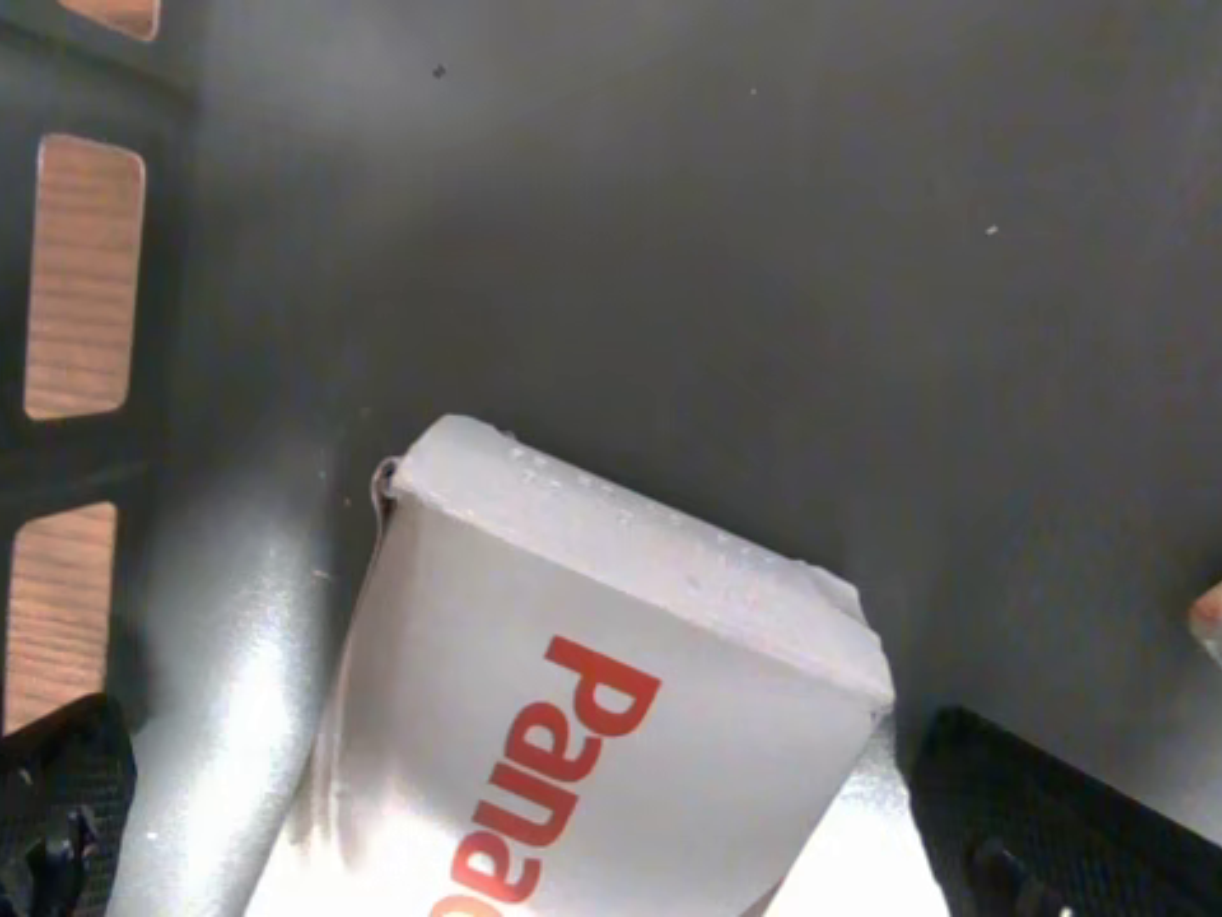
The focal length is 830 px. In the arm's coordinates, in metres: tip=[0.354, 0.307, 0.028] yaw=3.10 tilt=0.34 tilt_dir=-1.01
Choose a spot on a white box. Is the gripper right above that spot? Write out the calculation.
White box: at (556, 594)
Where the gripper would land: (510, 751)
Error right in the picture ≈ 0.007 m
Error up in the picture ≈ 0.025 m
Picture right, in the arm's axes = (cos(yaw), sin(yaw)) = (cos(3.10), sin(3.10)) = (-0.999, 0.042)
Picture up, in the arm's axes = (-sin(yaw), cos(yaw)) = (-0.042, -0.999)
Move = error right × picture right + error up × picture up = 0.007 × (-0.999, 0.042) + 0.025 × (-0.042, -0.999) = (-0.008, -0.025) m
Target = tip + move = (0.354, 0.307) + (-0.008, -0.025) = (0.346, 0.282) m
Distance to move = √((-0.008)² + (-0.025)²) = 0.026 m
Lined up (within 0.02 m)? 0.026 ≥ 0.02, so no
